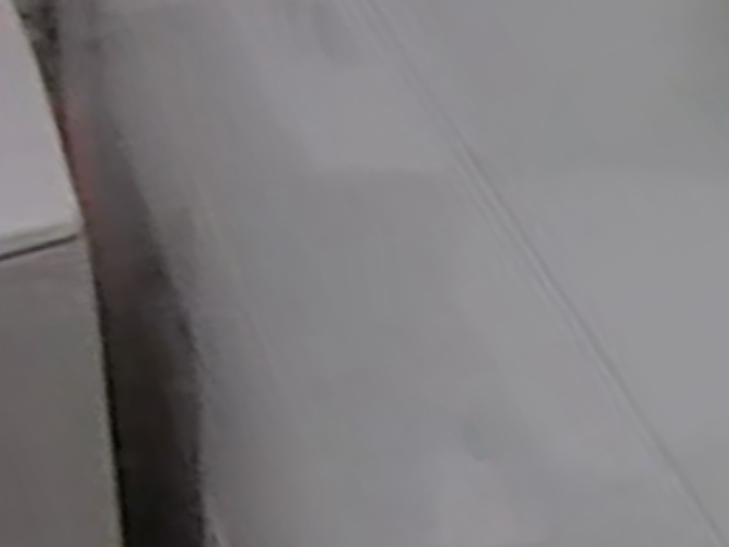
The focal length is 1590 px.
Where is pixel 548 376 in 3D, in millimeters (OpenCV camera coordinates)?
(141, 79, 1227)

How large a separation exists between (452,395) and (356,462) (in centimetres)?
10.6

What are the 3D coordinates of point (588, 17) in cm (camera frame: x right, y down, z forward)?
(22.2, -25.4, 156.8)

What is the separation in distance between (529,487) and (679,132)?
53.6 centimetres

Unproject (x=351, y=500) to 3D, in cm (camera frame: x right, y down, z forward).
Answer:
(-1.0, 18.4, 131.5)

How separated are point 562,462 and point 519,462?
0.04 metres

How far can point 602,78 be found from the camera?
161.8 cm

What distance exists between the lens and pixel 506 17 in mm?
1589

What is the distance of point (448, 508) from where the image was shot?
4.124 feet

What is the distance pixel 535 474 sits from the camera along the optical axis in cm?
122.0

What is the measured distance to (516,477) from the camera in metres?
1.23

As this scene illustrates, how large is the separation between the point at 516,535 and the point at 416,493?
0.326 feet

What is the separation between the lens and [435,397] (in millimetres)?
1283

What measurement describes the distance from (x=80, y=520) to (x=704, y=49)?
0.76 metres

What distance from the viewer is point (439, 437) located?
4.187 ft

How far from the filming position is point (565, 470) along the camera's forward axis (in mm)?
1199

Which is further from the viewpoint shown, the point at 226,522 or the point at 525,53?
the point at 525,53

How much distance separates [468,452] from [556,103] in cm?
49.6

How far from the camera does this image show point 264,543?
1.34 m
